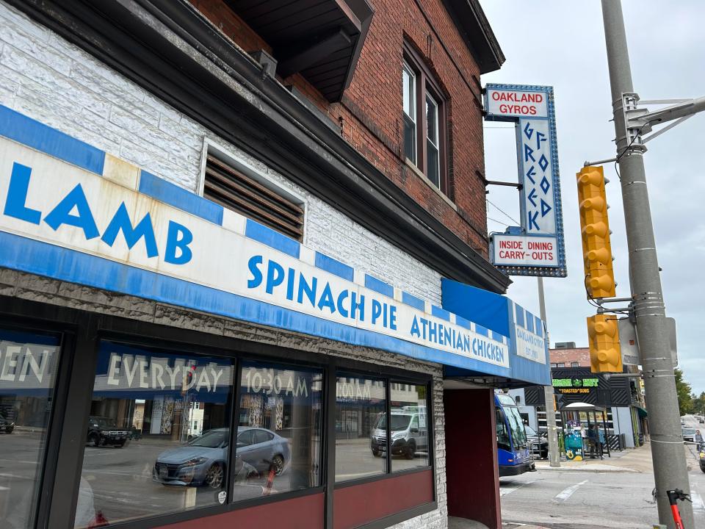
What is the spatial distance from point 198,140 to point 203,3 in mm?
1306

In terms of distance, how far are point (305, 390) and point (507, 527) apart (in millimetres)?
6915

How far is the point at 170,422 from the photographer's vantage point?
13.8ft

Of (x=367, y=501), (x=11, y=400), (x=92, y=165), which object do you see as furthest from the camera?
(x=367, y=501)

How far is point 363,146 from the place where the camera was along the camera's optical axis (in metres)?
6.98

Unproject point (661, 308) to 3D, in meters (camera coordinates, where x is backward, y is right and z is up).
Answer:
(-5.88, 3.29, -0.47)

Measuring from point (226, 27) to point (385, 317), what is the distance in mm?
2994

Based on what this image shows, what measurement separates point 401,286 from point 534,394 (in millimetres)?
32559

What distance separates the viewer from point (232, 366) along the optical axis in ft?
15.7

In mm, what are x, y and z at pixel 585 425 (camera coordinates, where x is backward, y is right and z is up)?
(-35125, 14841, -10260)

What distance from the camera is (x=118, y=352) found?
3818 mm

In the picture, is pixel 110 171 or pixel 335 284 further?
pixel 335 284

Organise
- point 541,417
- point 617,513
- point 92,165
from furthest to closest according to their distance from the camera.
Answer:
point 541,417 > point 617,513 > point 92,165

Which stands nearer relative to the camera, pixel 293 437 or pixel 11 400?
pixel 11 400

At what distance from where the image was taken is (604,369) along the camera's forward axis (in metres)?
6.01

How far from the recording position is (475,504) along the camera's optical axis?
10211 millimetres

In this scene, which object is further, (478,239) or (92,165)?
(478,239)

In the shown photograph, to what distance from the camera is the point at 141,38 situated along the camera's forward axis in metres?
3.87

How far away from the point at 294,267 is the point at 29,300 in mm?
1595

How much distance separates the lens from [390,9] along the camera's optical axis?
26.4ft

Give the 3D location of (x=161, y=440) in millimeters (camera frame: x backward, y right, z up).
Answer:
(-4117, -1427, -1312)

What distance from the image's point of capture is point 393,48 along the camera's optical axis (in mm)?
8078

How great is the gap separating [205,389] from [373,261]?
9.58 feet
